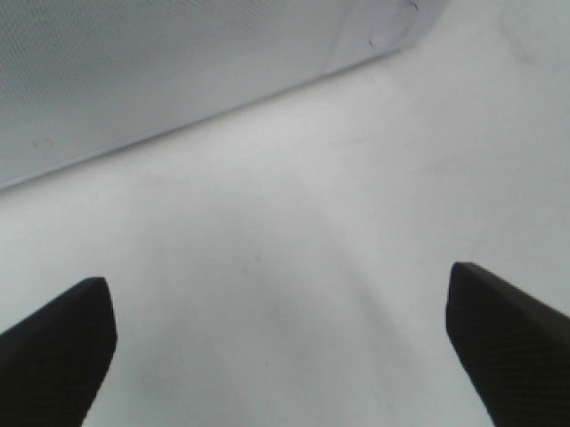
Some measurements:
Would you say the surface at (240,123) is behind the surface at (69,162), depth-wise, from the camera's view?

yes

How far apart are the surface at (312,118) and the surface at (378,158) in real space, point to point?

approx 5.6 cm

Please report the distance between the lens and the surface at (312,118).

Its depth is about 31.8 cm.

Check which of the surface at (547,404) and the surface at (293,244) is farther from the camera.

The surface at (293,244) is the more distant one.

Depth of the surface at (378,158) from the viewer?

Around 31.2 cm.

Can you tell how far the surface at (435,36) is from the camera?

The surface at (435,36) sits about 37.7 cm away.

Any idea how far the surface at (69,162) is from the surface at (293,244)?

13.7 cm

